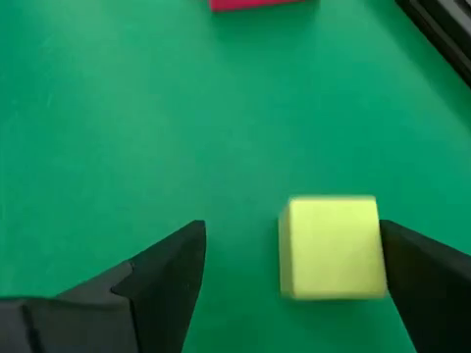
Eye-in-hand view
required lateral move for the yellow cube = Right.
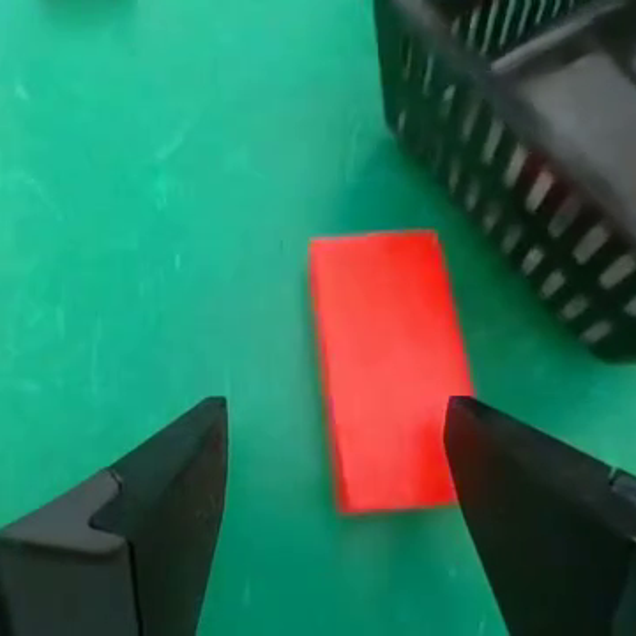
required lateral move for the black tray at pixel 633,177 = Right.
